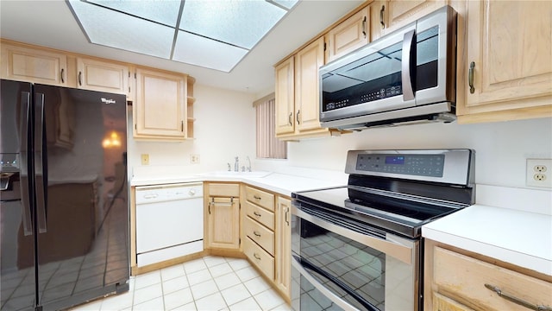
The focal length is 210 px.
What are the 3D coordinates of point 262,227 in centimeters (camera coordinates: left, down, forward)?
(12, 63, 186)

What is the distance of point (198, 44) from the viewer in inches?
72.4

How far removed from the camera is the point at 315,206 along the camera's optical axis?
3.99 feet

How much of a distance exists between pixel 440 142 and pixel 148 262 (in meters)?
2.59

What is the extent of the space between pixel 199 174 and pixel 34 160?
60.1 inches

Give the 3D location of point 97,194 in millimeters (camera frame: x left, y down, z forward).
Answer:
(1406, 308, 1667)

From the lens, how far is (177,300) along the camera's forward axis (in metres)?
1.68

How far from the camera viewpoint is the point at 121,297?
173 centimetres

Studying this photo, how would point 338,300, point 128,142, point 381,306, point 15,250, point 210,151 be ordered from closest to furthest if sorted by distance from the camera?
1. point 381,306
2. point 338,300
3. point 15,250
4. point 128,142
5. point 210,151

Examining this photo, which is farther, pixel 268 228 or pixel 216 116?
pixel 216 116

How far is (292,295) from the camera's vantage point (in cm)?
145

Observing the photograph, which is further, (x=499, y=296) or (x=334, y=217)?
(x=334, y=217)

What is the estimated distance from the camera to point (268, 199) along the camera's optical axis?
5.76 feet

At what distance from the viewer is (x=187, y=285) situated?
1872mm

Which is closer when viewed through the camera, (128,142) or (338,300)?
(338,300)

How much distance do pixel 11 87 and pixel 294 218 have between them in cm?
205

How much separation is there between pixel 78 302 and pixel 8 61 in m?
2.00

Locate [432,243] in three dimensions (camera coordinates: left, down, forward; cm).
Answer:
(-55, 31, 75)

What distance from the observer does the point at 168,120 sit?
2.38 meters

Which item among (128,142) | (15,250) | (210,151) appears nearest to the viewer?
(15,250)

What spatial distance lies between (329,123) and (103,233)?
1.98 m

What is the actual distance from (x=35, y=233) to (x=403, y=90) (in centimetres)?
248

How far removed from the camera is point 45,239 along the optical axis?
1498 millimetres
